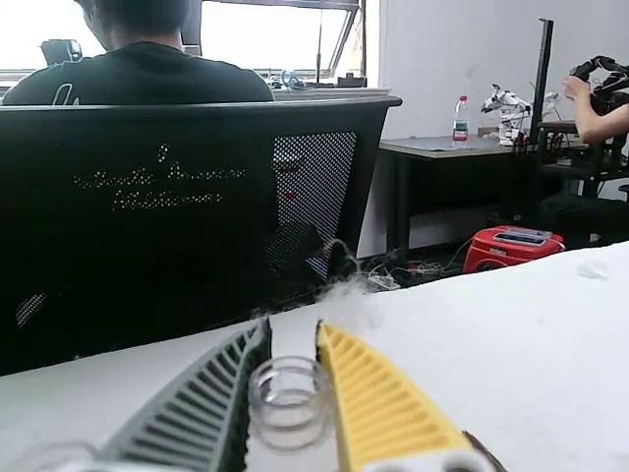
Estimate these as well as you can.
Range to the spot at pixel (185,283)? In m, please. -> 0.548 metres.
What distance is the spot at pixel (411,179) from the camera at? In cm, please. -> 249.7 centimetres.
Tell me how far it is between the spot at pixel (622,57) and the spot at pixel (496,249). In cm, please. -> 223.0 centimetres.
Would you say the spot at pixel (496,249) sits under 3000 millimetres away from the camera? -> Yes.
